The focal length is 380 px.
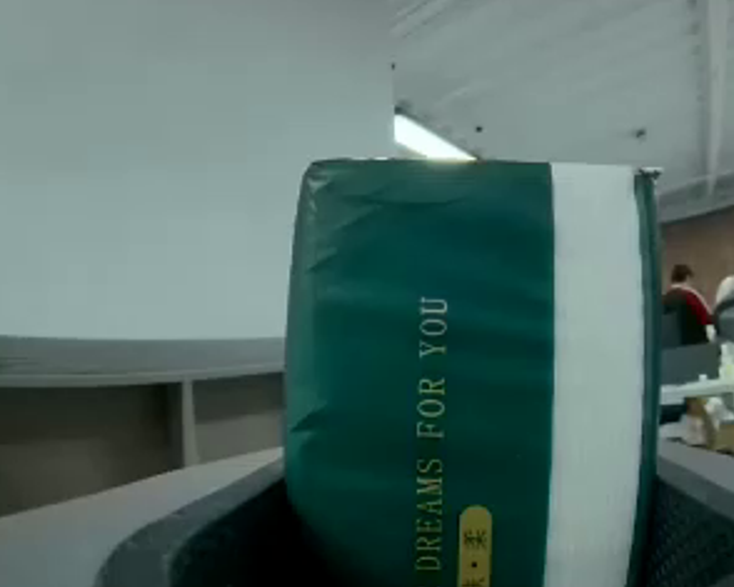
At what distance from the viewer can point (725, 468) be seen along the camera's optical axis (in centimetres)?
6.3

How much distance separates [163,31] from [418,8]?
4.901 ft

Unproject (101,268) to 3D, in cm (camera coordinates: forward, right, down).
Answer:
(61.9, -46.6, -3.6)

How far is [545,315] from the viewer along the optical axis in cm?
7.9

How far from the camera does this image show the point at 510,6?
63.19 inches

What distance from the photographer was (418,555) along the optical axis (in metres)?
0.081

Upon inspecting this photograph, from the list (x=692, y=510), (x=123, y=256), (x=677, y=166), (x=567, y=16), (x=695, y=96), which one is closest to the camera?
(x=692, y=510)

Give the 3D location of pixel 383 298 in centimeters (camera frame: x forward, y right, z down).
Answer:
(8.8, 0.4, 0.1)

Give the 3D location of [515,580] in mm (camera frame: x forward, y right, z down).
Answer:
(75, 32, 71)

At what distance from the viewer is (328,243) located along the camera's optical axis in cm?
9.2

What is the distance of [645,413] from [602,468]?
0.017 metres

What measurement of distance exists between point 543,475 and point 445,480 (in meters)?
0.022

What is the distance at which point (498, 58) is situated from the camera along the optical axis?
2.026 meters

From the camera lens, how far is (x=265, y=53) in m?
0.895

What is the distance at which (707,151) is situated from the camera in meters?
2.816

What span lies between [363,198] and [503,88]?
9.242ft

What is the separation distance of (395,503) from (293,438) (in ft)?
0.094

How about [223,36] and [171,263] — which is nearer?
[171,263]

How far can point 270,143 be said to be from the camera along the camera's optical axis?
886 millimetres

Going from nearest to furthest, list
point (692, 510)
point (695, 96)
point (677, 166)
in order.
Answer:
point (692, 510) → point (695, 96) → point (677, 166)

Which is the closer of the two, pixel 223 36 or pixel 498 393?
pixel 498 393

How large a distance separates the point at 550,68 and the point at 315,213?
2.758 meters

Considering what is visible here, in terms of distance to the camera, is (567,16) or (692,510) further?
(567,16)
